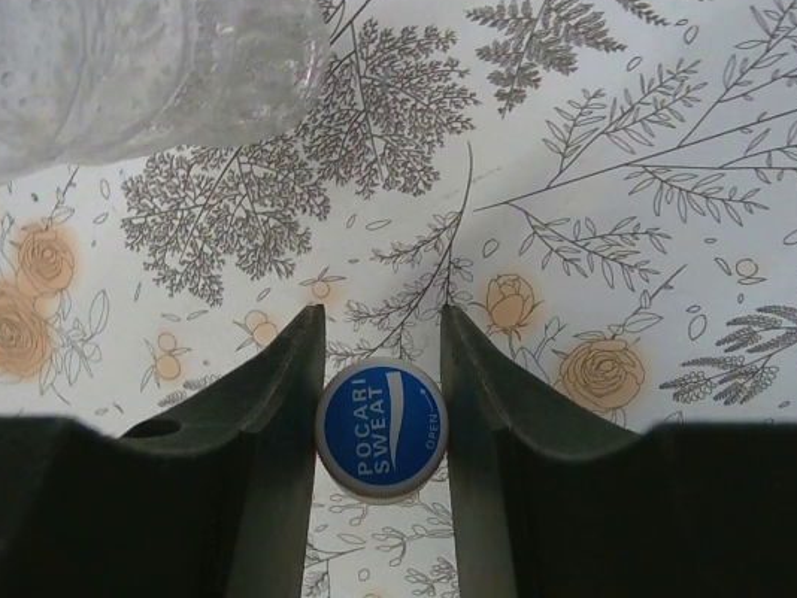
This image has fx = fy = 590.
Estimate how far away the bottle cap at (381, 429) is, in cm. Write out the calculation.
True size ≈ 3.0 cm
Opposite edges: (381, 358), (381, 500)
Apparent size = 500 - 358 = 142 px
Distance = focal length · true size / apparent size = 590 · 3.0 / 142 = 12.5 cm
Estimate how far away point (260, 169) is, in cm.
20.8
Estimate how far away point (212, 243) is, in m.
0.219
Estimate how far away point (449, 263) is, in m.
0.200
